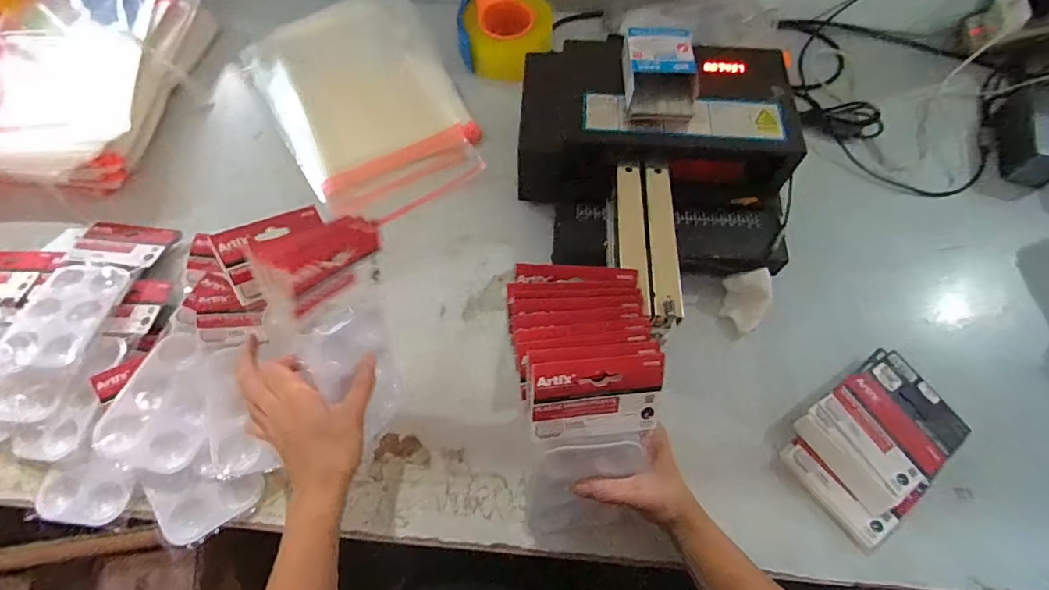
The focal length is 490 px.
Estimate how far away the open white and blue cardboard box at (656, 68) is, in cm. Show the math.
Edges: (660, 27), (660, 120)
Actual size ≈ 10.0 cm
Apparent size = 120 - 27 = 93 px
Distance from the camera = focal length × actual size / apparent size = 490 × 10.0 / 93 = 52.7 cm
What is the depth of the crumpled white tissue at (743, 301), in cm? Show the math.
Edges: (746, 272), (746, 333)
Actual size ≈ 6.8 cm
Apparent size = 333 - 272 = 61 px
Distance from the camera = focal length × actual size / apparent size = 490 × 6.8 / 61 = 54.6 cm
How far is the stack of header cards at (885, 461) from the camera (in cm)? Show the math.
Edges: (816, 500), (931, 385)
Actual size ≈ 16.1 cm
Apparent size = √((931 - 816)² + (500 - 385)²) = 163 px
Distance from the camera = focal length × actual size / apparent size = 490 × 16.1 / 163 = 48.4 cm
